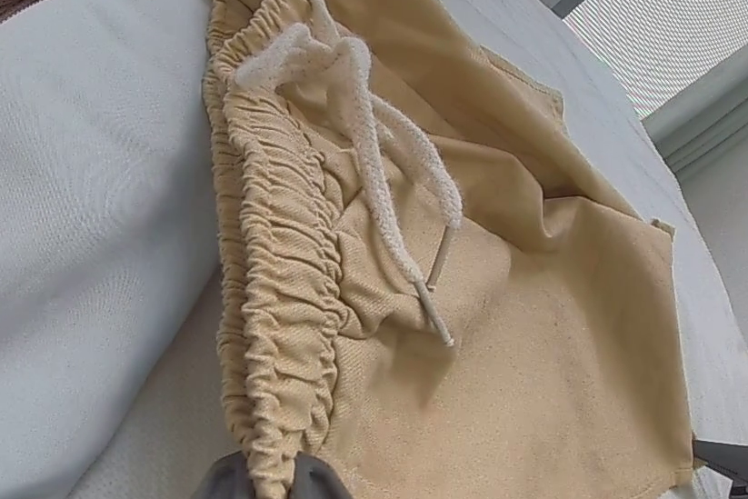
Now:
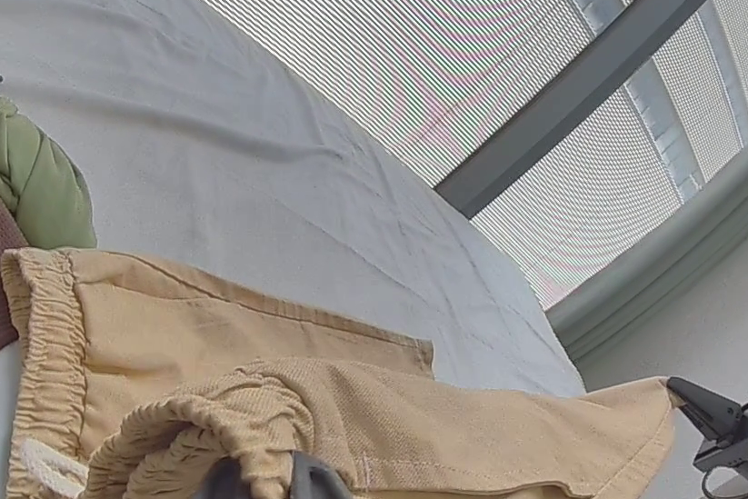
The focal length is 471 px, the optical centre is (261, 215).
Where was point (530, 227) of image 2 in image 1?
[623, 31]
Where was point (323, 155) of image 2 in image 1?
out of view
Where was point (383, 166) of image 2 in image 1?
out of view
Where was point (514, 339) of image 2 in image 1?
[622, 131]
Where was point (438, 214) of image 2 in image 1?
[532, 2]
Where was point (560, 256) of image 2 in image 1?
[654, 65]
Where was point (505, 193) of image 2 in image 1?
out of view
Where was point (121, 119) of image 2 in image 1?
out of view
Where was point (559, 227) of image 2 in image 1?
[653, 33]
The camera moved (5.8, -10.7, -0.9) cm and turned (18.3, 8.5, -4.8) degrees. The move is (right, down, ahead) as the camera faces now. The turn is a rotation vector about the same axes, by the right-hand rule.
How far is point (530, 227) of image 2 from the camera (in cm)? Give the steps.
Same point in image 1: (623, 31)
Lens distortion: too large to triangulate
Depth by eye ≈ 152.8 cm
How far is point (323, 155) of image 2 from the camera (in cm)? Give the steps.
Same point in image 1: out of view, so can't triangulate
Depth by eye ≈ 79.2 cm
